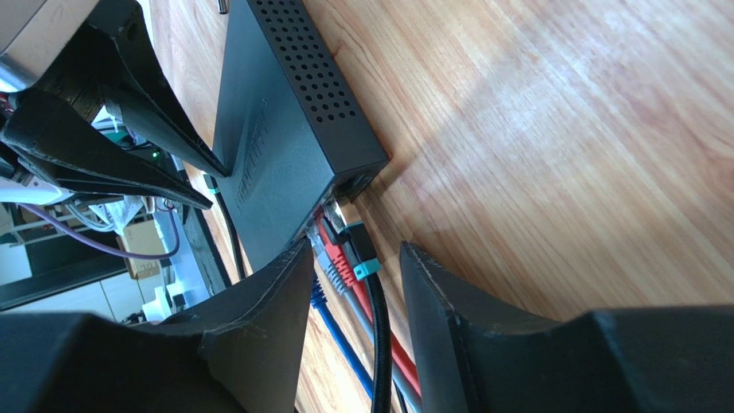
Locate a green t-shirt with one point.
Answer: I don't see the green t-shirt anywhere in the frame.
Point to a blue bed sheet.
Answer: I can't see the blue bed sheet here.
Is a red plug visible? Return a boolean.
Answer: true
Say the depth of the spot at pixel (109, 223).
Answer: 95.0 cm from the camera.
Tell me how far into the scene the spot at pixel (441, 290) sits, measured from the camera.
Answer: It's 9.3 cm away.
